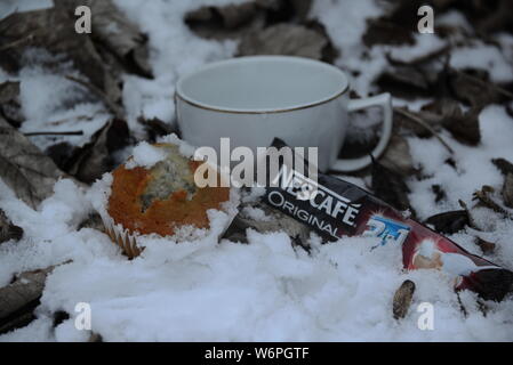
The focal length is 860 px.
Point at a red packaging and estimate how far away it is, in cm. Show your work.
Position in the image: (384, 225)
Edge pixels: (277, 179), (512, 289)
Span in the image = sqrt((512 - 277)^2 + (289 - 179)^2) = 259 px
Actual span: about 12.2 cm
Distance = focal length * actual span / span in the image = 860 * 12.2 / 259 = 40.5 cm
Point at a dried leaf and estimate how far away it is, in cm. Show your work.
Position in the image: (283, 42)
Edge pixels: (240, 42), (327, 41)
Span in the image = sqrt((327 - 240)^2 + (42 - 41)^2) = 87 px
Actual span: about 5.5 cm
Distance = focal length * actual span / span in the image = 860 * 5.5 / 87 = 54.4 cm
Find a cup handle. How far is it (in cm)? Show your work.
Position in the image: (384, 136)
Edge pixels: (353, 170), (386, 92)
Span in the image = sqrt((386 - 353)^2 + (170 - 92)^2) = 85 px
Actual span: about 4.6 cm
Distance = focal length * actual span / span in the image = 860 * 4.6 / 85 = 46.5 cm
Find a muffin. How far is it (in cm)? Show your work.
Position in the image: (159, 196)
Edge pixels: (95, 207), (230, 188)
Span in the image = sqrt((230 - 95)^2 + (207 - 188)^2) = 136 px
Actual span: about 6.2 cm
Distance = focal length * actual span / span in the image = 860 * 6.2 / 136 = 39.2 cm
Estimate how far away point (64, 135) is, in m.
0.477
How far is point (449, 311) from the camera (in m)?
0.368
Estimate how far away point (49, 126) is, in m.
0.484
